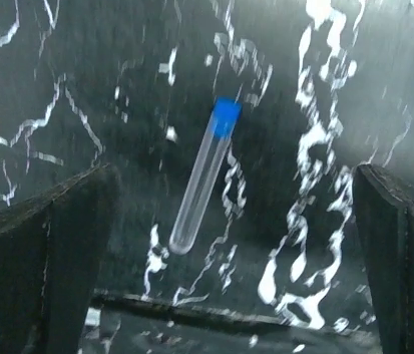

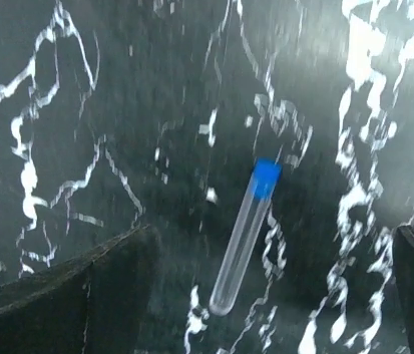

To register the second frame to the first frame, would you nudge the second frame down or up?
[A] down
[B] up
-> [B]
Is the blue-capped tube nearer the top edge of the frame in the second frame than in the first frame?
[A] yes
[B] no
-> [B]
